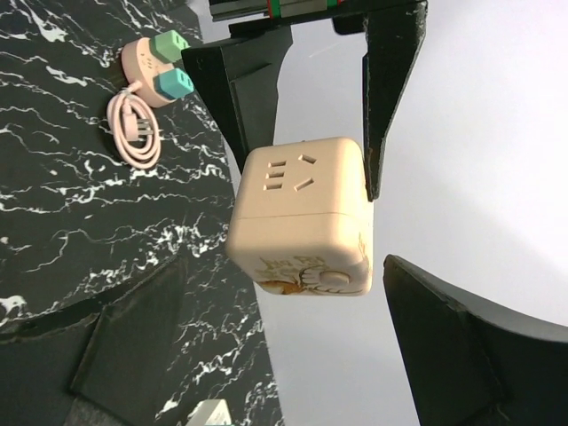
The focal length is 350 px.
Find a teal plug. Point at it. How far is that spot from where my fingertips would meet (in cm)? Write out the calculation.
Where the fingertips would meet: pixel (283, 262), depth ≈ 14.9 cm
Teal plug: pixel (174, 84), depth ≈ 51.7 cm
Forward = object depth − fingertip depth = 51.7 − 14.9 = 36.8 cm
Right of the fingertips ≈ -16.7 cm
Down from the fingertips ≈ -21.7 cm
Straight-line distance = √(forward² + right² + down²) = √(36.8² + (-16.7)² + (-21.7)²) = 45.9 cm
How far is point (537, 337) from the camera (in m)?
0.061
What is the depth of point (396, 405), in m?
0.715
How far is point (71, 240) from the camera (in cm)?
36.8
